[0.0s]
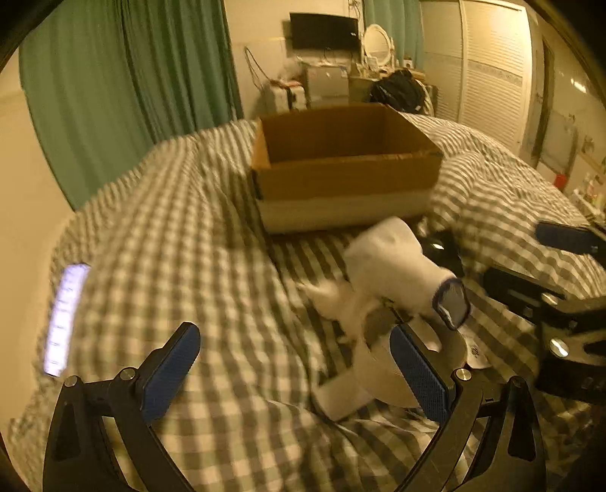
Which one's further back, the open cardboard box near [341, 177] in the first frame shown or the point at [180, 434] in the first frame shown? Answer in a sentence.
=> Between the open cardboard box near [341, 177] in the first frame shown and the point at [180, 434] in the first frame shown, the more distant from the lens is the open cardboard box near [341, 177] in the first frame shown.
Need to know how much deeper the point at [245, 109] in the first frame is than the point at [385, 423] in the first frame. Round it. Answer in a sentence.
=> The depth of the point at [245, 109] in the first frame exceeds that of the point at [385, 423] in the first frame by 1.75 m.
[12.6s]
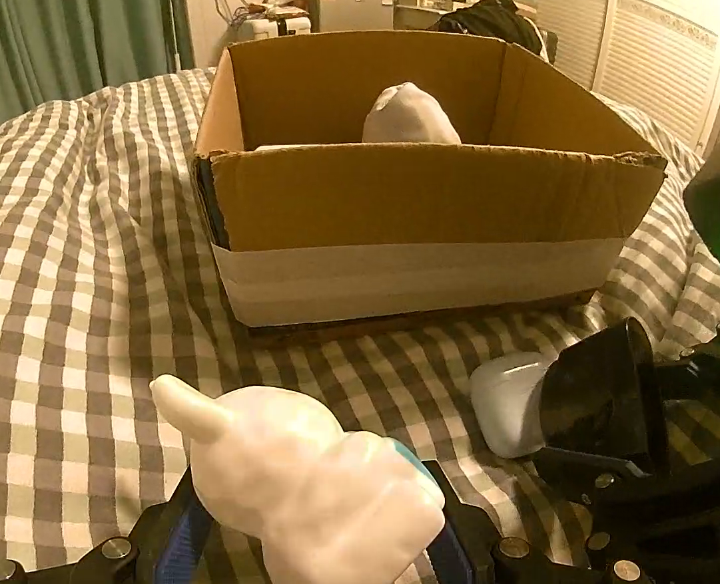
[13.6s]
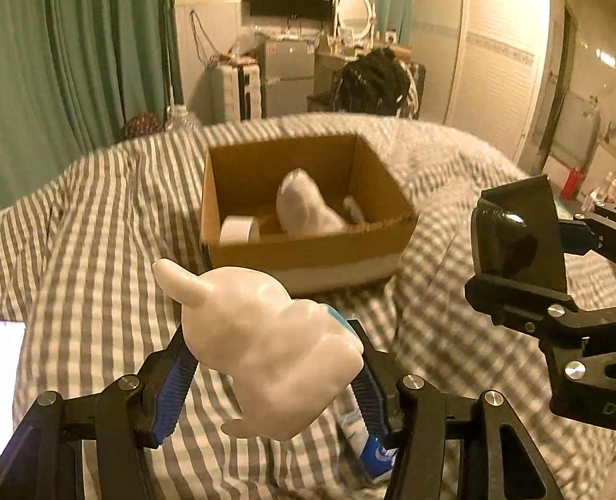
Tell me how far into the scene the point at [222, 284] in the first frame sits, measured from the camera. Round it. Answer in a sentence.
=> The camera depth at the point at [222, 284] in the first frame is 0.21 m.
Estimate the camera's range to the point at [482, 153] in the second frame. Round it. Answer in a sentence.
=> The distance from the camera to the point at [482, 153] in the second frame is 0.15 m.
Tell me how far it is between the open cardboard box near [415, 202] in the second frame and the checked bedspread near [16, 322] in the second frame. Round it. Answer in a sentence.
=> Going straight from the open cardboard box near [415, 202] in the second frame to the checked bedspread near [16, 322] in the second frame covers 0.17 m.
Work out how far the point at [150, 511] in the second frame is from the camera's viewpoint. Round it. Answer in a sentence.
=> In camera coordinates, the point at [150, 511] in the second frame has a depth of 0.08 m.
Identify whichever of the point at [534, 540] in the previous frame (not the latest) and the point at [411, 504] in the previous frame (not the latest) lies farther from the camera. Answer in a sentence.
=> As for the point at [534, 540] in the previous frame (not the latest) and the point at [411, 504] in the previous frame (not the latest), the farther away is the point at [534, 540] in the previous frame (not the latest).
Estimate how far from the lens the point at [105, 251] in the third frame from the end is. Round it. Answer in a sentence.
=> Relative to the camera, the point at [105, 251] in the third frame from the end sits at a depth of 0.16 m.
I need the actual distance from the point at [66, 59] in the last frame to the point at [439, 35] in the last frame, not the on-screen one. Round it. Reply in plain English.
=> Straight-line distance, the point at [66, 59] in the last frame to the point at [439, 35] in the last frame: 3.17 m.
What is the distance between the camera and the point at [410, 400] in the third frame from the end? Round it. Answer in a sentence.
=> The range from the camera to the point at [410, 400] in the third frame from the end is 0.12 m.
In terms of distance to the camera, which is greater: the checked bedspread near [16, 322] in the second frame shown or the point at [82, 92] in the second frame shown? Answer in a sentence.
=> Of the checked bedspread near [16, 322] in the second frame shown and the point at [82, 92] in the second frame shown, the one farther from the camera is the point at [82, 92] in the second frame shown.
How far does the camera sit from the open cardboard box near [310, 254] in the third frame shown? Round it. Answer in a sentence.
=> Relative to the camera, the open cardboard box near [310, 254] in the third frame shown sits at a depth of 0.28 m.
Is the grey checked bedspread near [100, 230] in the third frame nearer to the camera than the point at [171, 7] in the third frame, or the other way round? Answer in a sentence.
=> In the comparison between the point at [171, 7] in the third frame and the grey checked bedspread near [100, 230] in the third frame, the closer to the camera is the grey checked bedspread near [100, 230] in the third frame.
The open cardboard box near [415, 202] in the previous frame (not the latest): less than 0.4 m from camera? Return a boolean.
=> True
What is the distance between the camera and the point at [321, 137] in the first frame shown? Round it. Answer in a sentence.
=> The distance between the lens and the point at [321, 137] in the first frame shown is 0.35 m.
